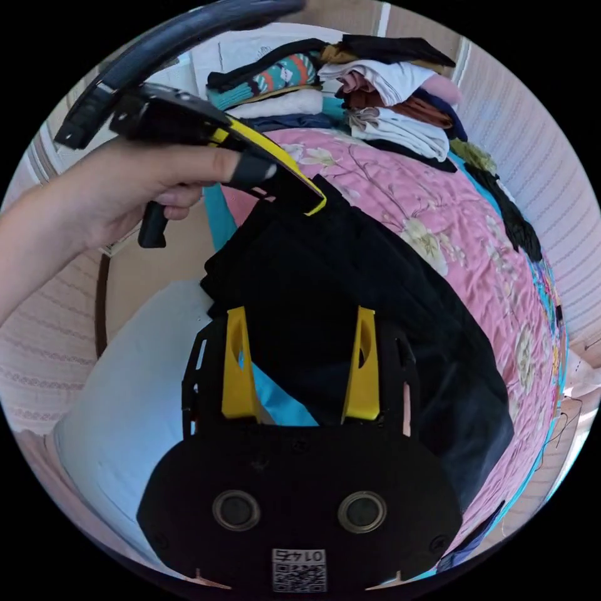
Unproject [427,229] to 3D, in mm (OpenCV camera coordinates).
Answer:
(215, -131, 239)

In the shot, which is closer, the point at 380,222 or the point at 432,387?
the point at 432,387

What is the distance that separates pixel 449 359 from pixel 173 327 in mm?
357

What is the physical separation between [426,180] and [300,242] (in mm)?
414

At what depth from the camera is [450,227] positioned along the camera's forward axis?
25.6 cm

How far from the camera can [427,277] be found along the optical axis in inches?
8.19

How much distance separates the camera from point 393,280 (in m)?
0.198

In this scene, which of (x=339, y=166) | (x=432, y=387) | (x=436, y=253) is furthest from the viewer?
(x=339, y=166)

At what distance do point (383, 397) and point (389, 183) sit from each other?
1.227ft

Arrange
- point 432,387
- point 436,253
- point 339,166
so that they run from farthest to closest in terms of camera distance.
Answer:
point 339,166 → point 436,253 → point 432,387

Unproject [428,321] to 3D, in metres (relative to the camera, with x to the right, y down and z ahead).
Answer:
(0.163, 0.020, 0.192)

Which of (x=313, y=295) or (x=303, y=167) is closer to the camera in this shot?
(x=313, y=295)

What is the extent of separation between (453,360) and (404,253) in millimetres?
165

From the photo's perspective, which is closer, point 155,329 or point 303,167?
point 155,329

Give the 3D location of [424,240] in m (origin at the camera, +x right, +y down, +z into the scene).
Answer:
(0.198, -0.106, 0.231)

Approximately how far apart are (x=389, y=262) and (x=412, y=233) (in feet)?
0.308

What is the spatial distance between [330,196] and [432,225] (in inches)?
7.72

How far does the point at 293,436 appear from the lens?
1.82 inches

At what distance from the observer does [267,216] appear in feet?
0.671

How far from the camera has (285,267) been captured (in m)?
0.190

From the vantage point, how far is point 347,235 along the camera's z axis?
0.688ft

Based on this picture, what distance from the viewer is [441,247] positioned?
23.0 cm

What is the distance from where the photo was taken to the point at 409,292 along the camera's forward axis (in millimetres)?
197
